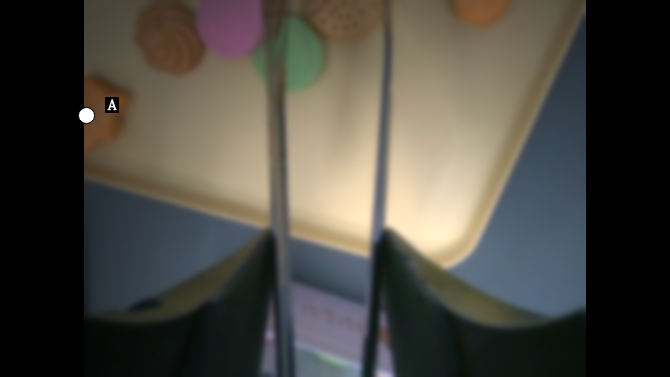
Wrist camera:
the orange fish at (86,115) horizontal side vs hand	left
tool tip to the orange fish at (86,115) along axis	10 centimetres
